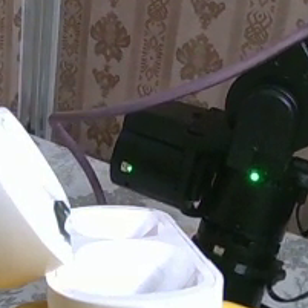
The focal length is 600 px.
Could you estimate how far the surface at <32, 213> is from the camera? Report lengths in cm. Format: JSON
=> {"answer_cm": 9}
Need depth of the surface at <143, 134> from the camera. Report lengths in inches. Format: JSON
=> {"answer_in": 16}
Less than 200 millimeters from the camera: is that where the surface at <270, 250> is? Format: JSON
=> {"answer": false}
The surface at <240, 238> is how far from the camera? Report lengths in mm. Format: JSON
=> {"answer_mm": 399}
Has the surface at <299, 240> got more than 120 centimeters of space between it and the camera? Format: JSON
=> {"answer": false}
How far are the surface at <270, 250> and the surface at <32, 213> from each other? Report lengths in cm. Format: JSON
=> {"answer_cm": 34}
